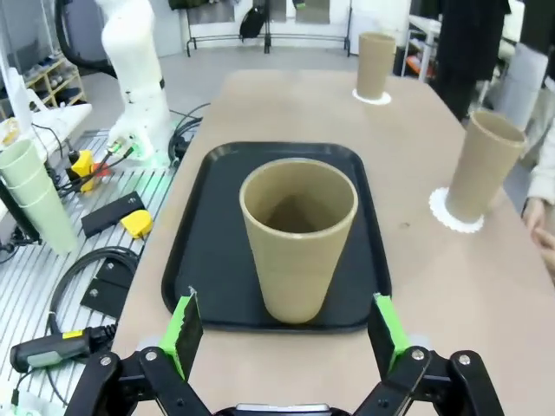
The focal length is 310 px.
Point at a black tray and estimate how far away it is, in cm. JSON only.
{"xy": [211, 257], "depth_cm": 38.4}
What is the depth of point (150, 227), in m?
0.605
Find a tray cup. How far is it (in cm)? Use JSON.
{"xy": [299, 203], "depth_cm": 28.4}
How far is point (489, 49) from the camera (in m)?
1.487
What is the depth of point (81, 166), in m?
0.657
